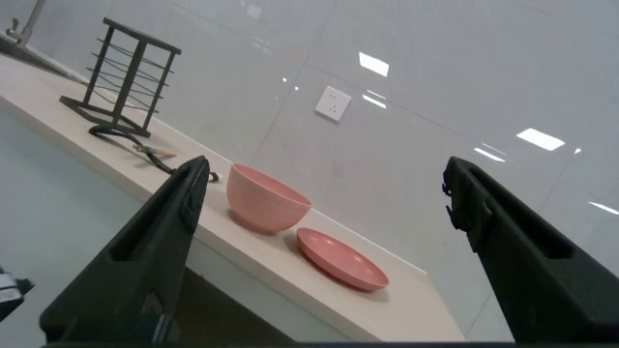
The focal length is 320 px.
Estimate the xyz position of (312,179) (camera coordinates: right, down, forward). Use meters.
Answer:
(0.019, 0.010, 0.980)

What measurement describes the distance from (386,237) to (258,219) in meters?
0.557

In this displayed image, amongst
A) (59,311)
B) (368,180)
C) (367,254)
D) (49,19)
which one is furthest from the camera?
(49,19)

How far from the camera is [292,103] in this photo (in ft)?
3.263

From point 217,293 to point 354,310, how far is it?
0.552ft

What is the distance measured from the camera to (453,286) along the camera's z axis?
2.812ft

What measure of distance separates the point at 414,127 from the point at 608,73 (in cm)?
46.4

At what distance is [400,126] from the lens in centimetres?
89.4

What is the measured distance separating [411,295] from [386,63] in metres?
0.637

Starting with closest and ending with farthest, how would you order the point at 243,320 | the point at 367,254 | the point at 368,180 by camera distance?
1. the point at 243,320
2. the point at 367,254
3. the point at 368,180

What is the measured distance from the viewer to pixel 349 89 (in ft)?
3.078

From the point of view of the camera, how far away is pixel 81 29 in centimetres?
125.4

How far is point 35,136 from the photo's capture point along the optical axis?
488mm

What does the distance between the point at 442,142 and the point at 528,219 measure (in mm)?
842

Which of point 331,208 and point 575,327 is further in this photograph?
point 331,208

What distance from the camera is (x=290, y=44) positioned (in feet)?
3.261

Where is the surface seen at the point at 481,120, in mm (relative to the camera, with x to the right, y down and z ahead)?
(464, -149, 833)

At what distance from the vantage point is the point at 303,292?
1.155 feet

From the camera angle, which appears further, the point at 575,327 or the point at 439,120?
the point at 439,120

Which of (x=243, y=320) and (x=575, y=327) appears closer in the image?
(x=575, y=327)

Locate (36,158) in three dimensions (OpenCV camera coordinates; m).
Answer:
(-0.418, -0.029, 0.487)

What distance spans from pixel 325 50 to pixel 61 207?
0.777 m

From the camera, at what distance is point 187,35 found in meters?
1.112
